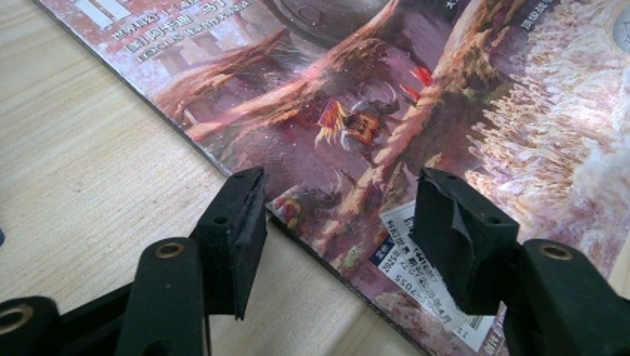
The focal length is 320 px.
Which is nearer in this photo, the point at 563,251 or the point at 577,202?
the point at 563,251

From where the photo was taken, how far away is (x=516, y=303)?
2.47 inches

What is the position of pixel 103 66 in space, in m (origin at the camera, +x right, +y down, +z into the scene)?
(-0.089, -0.047, 0.135)

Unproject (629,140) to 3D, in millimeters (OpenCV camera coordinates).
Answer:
(131, -16, 134)

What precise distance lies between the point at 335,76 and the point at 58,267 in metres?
0.119

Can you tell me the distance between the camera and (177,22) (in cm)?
14.6

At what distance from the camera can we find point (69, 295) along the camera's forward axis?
3.60 inches

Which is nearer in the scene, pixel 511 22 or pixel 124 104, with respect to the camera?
pixel 124 104

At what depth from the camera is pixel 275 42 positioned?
14.5cm

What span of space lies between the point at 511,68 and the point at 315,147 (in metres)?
0.109

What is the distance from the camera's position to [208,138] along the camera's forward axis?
0.121 m

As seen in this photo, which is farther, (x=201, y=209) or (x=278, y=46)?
(x=278, y=46)

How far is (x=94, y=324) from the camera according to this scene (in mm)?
59

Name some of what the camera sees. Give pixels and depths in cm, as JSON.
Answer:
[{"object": "cover", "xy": [387, 95], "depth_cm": 13.7}]

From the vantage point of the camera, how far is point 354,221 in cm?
11.0

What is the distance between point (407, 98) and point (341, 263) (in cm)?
7.7

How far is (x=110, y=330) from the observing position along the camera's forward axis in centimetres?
5.8

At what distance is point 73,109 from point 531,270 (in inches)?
6.02
